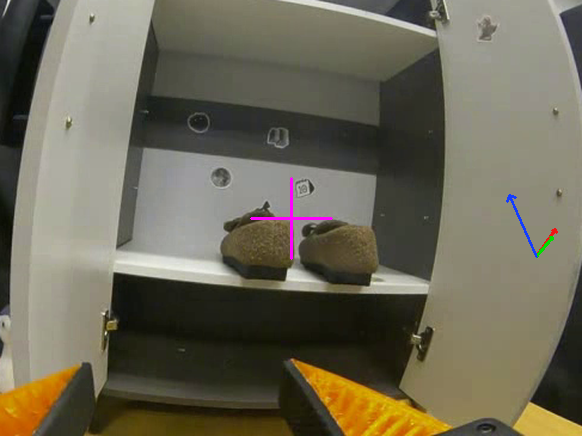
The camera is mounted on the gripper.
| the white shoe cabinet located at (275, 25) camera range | 54.9 cm |
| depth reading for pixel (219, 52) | 66.0 cm |
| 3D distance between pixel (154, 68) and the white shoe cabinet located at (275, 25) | 24.8 cm |
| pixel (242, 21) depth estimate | 54.0 cm |
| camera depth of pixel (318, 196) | 75.7 cm |
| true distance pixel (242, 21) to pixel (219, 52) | 13.5 cm |
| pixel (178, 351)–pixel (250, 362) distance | 13.1 cm |
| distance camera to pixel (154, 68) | 62.8 cm |
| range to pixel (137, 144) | 59.9 cm |
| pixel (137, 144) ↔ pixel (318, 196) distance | 36.2 cm |
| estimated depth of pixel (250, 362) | 63.7 cm |
